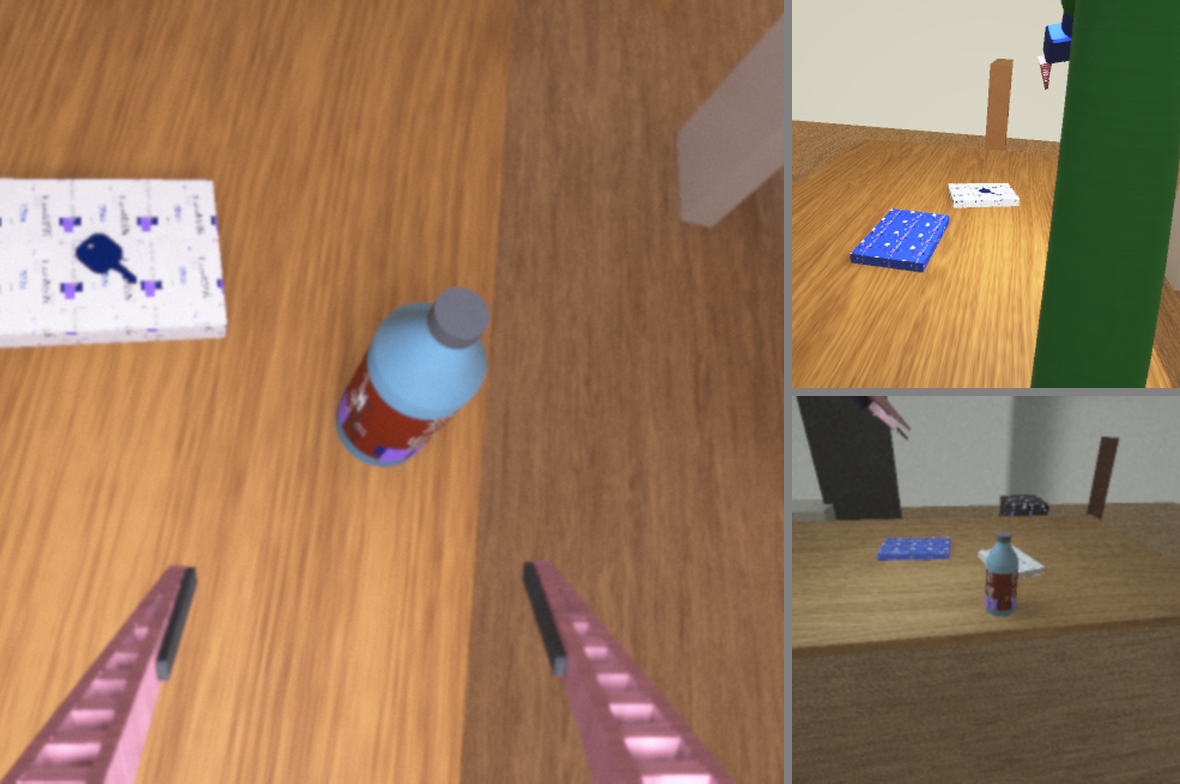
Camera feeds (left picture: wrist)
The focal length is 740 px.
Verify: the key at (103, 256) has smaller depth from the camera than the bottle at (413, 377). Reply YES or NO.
NO
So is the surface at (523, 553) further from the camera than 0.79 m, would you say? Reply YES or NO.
YES
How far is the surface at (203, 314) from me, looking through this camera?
0.512 m
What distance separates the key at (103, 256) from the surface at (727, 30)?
2.312 m
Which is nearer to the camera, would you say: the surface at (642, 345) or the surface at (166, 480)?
the surface at (166, 480)
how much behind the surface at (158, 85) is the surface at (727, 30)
1.637 m
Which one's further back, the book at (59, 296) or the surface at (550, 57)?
the surface at (550, 57)
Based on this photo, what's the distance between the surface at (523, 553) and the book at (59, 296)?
1.159 m
